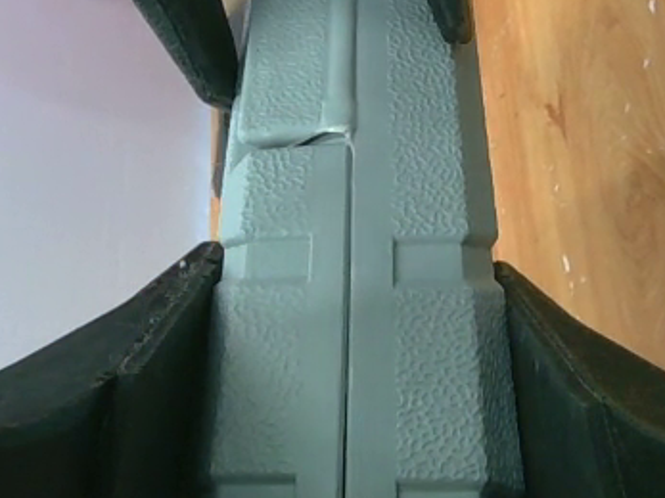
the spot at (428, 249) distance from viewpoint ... 4.5 inches.
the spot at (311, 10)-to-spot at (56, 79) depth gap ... 25.5 inches.
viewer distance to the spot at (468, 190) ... 4.7 inches.
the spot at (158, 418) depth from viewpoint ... 3.9 inches.
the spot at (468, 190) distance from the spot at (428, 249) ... 0.5 inches.
